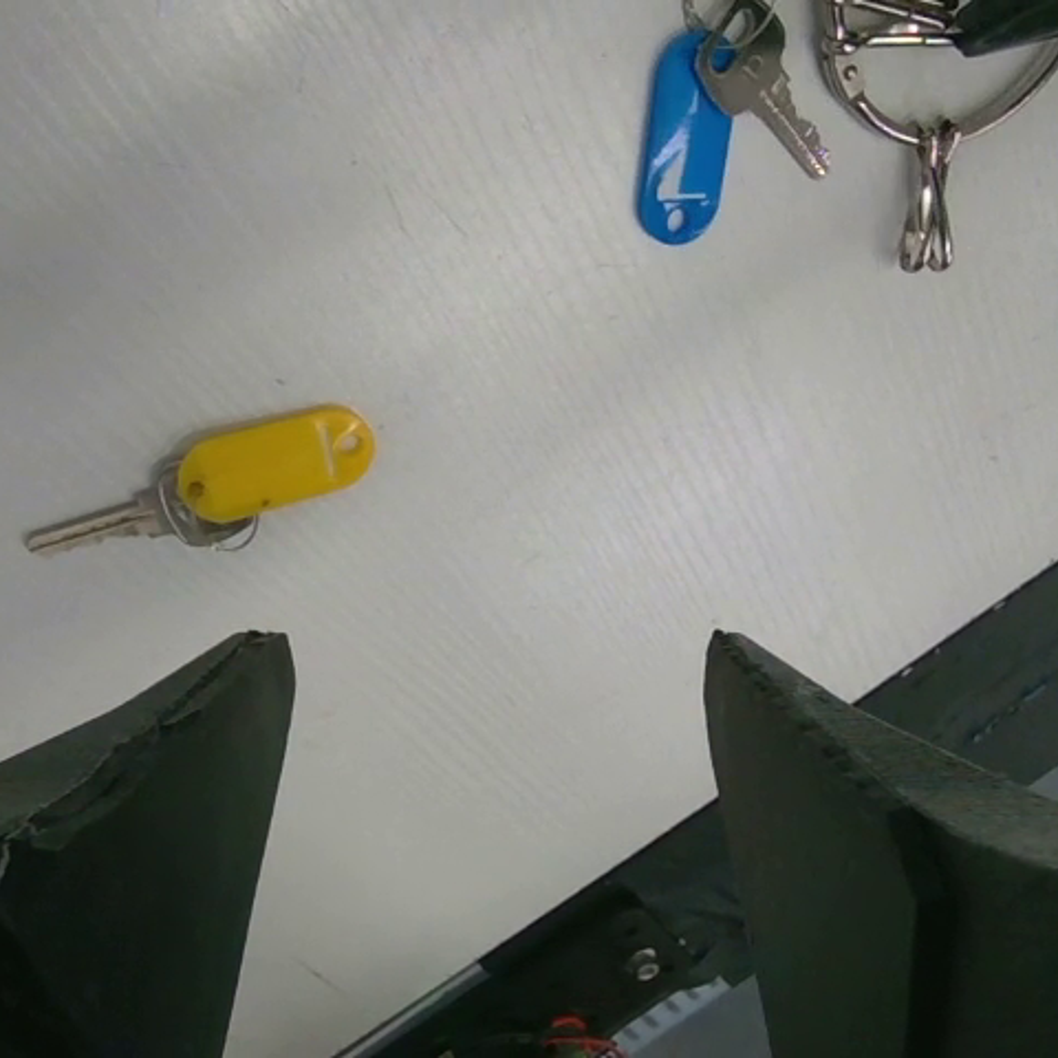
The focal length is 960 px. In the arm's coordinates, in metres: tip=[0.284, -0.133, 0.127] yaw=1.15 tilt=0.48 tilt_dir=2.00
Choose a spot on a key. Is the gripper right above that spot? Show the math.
Key: at (741, 76)
Where the gripper would land: (359, 398)
Error right in the image ~ 0.096 m
Error up in the image ~ 0.072 m
Image right, in the arm's axes = (cos(yaw), sin(yaw)) = (cos(1.15), sin(1.15)) = (0.408, 0.913)
Image up, in the arm's axes = (-sin(yaw), cos(yaw)) = (-0.913, 0.408)
Move = error right * image right + error up * image up = 0.096 * (0.408, 0.913) + 0.072 * (-0.913, 0.408) = (-0.027, 0.117) m
New position = tip + move = (0.284, -0.133) + (-0.027, 0.117) = (0.257, -0.016) m
Distance to move = sqrt((-0.027)**2 + 0.117**2) = 0.120 m
Lined up (within 0.02 m)? 0.120 >= 0.02, so no
